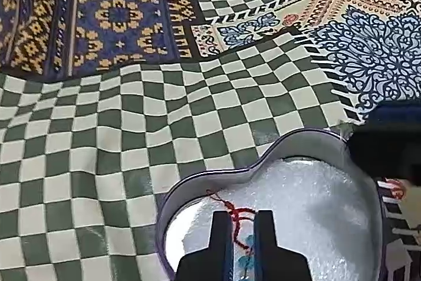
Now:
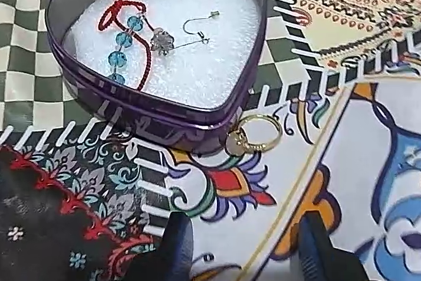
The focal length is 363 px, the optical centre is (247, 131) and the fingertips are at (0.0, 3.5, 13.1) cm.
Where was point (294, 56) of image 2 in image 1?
[395, 237]
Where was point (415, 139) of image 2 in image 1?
out of view
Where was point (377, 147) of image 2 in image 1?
out of view
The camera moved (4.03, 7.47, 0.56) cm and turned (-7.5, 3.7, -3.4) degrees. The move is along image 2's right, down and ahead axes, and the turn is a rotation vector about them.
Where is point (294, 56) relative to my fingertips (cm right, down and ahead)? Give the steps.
Same point in image 1: (395, 237)
Lens distortion: too large to triangulate
Depth by eye ≈ 18.1 cm
Right of the camera = (x − centre x) × depth ÷ focal length = (294 − 247) × 18.1 ÷ 363 = 2.3 cm
Down from the camera = (y − centre y) × depth ÷ focal length = (56 − 131) × 18.1 ÷ 363 = -3.7 cm
Offset = (right, down, depth) − fingertips = (2.3, -3.7, 18.1) − (0.0, 3.5, 13.1) = (2.3, -7.2, 5.0) cm
Between the fingers? no
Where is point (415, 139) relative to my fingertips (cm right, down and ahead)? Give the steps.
Same point in image 1: out of view, so can't triangulate
Depth by eye ≈ 13.1 cm
Right of the camera ≈ 6.6 cm
Down from the camera ≈ 0.3 cm
Offset = (right, down, depth) − fingertips = (6.6, 0.3, 13.1) − (0.0, 3.5, 13.1) = (6.6, -3.2, 0.0) cm
Between the fingers? no
